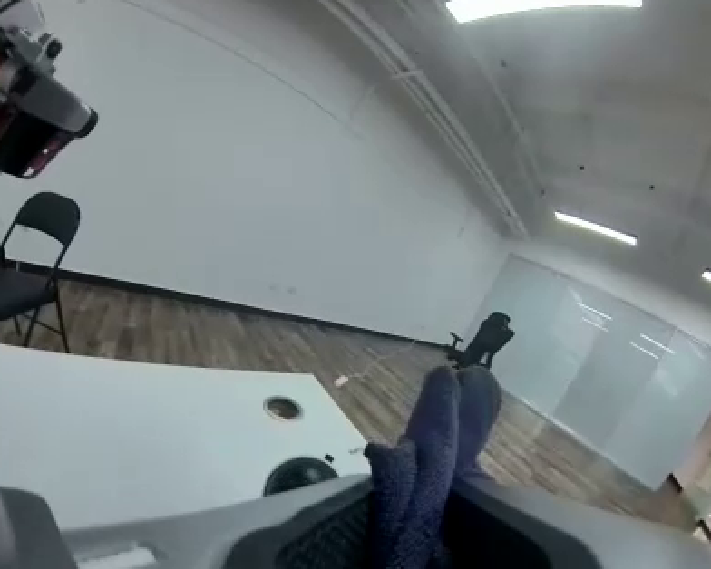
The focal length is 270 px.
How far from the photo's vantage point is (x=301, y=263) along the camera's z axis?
117.24 inches

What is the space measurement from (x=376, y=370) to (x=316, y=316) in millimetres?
1017

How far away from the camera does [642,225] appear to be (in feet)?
9.280

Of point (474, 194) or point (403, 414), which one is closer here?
point (403, 414)

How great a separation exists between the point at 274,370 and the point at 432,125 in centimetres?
319.7

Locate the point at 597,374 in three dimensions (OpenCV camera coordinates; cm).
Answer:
(351.0, 117.1, 287.1)

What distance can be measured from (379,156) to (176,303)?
246.8 cm

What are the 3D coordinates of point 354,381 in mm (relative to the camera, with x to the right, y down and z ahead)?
(-26, 822, 2259)

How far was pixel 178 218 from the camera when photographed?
227.2 cm

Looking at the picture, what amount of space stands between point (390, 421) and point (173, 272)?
2256mm

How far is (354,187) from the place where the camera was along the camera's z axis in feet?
9.810

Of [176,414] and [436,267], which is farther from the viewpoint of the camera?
[436,267]

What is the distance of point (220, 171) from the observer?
232.7cm

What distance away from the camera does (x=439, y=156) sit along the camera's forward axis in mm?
3367

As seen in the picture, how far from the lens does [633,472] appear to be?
196.0cm

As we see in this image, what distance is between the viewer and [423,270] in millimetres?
3878

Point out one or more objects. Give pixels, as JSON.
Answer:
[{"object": "cloth", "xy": [414, 557]}]

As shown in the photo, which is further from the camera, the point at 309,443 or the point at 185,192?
the point at 185,192
